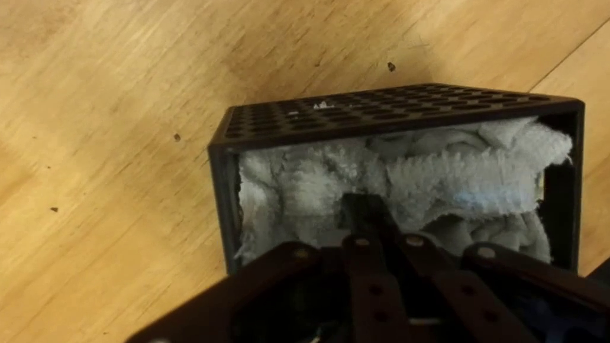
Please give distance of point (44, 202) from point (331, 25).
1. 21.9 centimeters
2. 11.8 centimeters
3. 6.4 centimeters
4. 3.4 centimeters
1

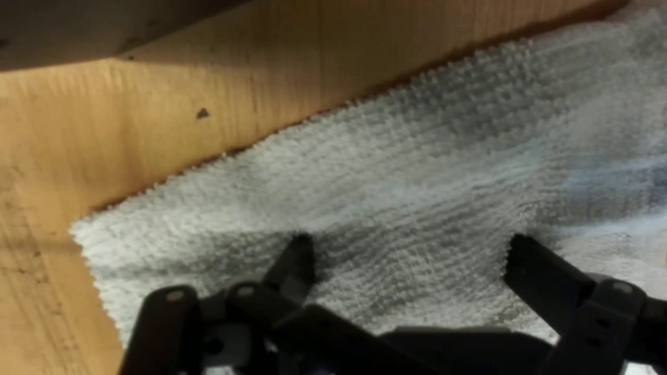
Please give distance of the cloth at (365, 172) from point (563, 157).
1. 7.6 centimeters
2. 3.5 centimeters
1

